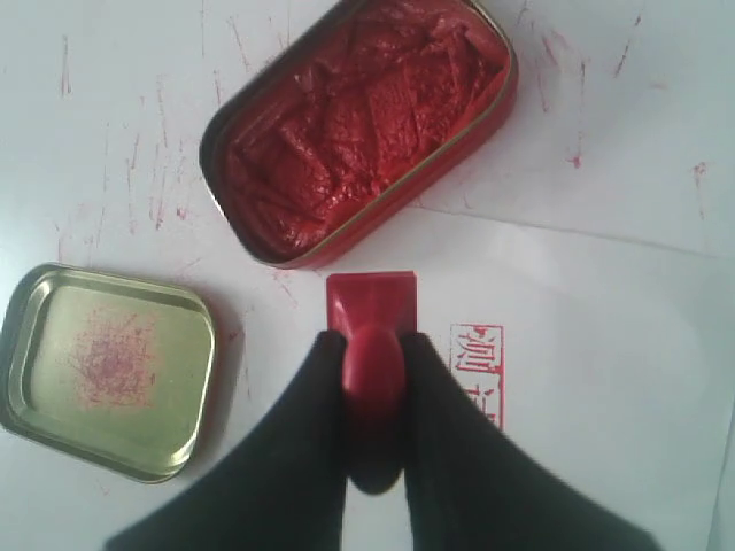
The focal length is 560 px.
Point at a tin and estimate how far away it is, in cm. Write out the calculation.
Location: (108, 355)
Edge pixels: (85, 460), (120, 277)
Size in pixels = √((120 − 85)² + (460 − 277)²) = 186 px
Physical size ≈ 8.6 cm
Depth = focal length × physical size ÷ size in pixels = 560 × 8.6 ÷ 186 = 25.9 cm
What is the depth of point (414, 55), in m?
0.233
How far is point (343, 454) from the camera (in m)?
0.101
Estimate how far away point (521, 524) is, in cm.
6.0
